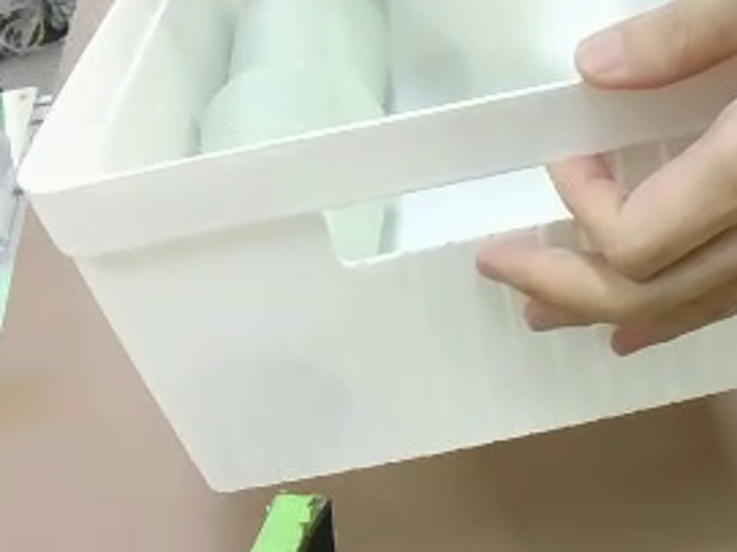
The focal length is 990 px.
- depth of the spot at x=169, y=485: 55 centimeters
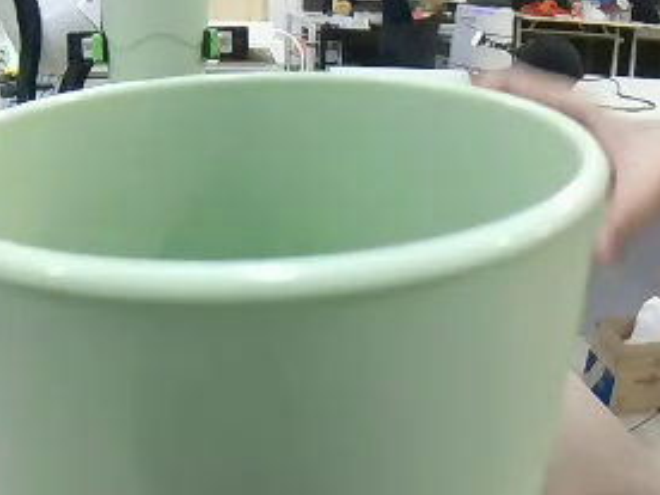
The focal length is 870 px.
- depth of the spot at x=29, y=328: 7 centimeters
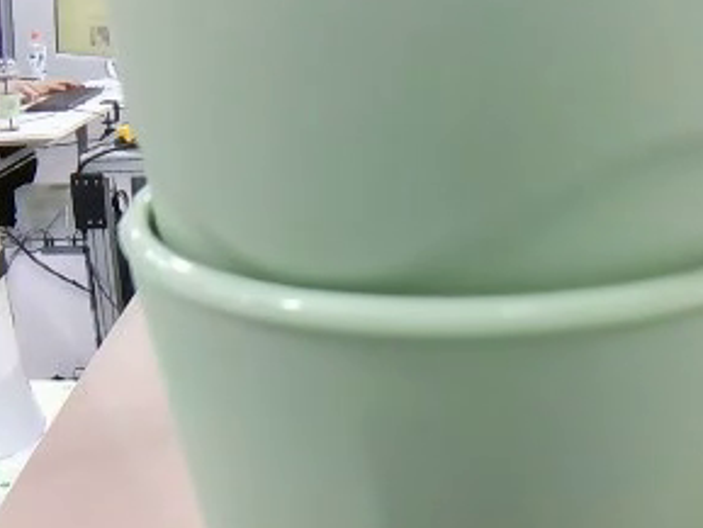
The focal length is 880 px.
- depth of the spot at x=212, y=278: 7 centimeters
